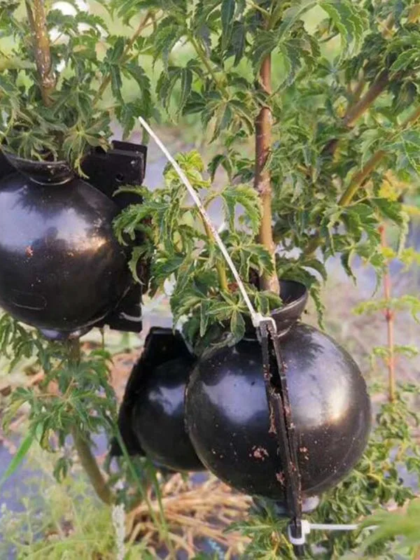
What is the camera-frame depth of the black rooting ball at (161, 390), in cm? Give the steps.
Opposite edges: (153, 327), (166, 468)
Real size across the line of sight ≈ 7.7 cm
Apparent size = √((166 − 153)² + (468 − 327)²) = 142 px
Focal length ≈ 670 px
Depth = focal length × real size ÷ apparent size = 670 × 7.7 ÷ 142 = 36.3 cm
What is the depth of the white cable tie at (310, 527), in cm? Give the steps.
Opposite edges: (290, 542), (356, 524)
Real size across the line of sight ≈ 2.9 cm
Apparent size = √((356 − 290)² + (542 − 524)²) = 68 px
Depth = focal length × real size ÷ apparent size = 670 × 2.9 ÷ 68 = 28.6 cm
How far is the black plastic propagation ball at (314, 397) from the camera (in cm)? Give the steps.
Opposite edges: (185, 411), (371, 411)
Real size across the line of sight ≈ 7.7 cm
Apparent size = 371 − 185 = 186 px
Depth = focal length × real size ÷ apparent size = 670 × 7.7 ÷ 186 = 27.7 cm
